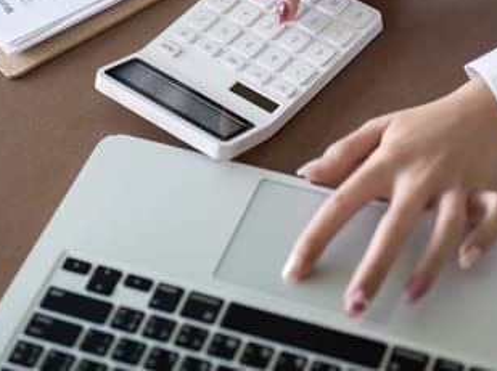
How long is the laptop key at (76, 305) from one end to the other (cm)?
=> 3.7cm
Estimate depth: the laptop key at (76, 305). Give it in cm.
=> 84.8cm
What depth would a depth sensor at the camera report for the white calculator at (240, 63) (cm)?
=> 95.0cm
